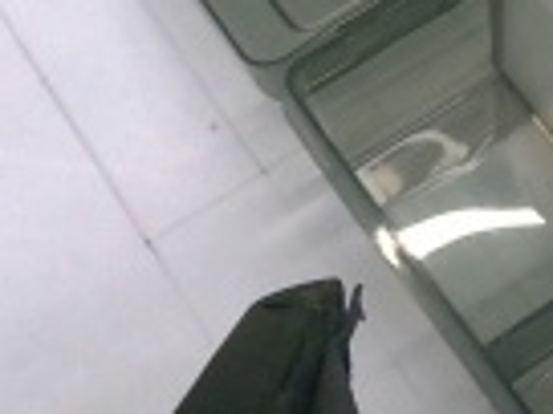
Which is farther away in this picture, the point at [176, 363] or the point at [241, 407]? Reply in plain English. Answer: Of the point at [176, 363] and the point at [241, 407], the more distant from the viewpoint is the point at [176, 363].
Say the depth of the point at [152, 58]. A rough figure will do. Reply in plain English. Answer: The camera is separated from the point at [152, 58] by 229 mm.
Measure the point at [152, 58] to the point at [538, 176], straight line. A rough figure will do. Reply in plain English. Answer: The vector from the point at [152, 58] to the point at [538, 176] has a length of 98 mm.
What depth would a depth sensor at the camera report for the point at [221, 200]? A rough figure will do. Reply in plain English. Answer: Seen from the camera, the point at [221, 200] lies at a depth of 210 mm.
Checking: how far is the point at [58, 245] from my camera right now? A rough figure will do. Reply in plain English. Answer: From the lens, the point at [58, 245] is about 214 mm away.
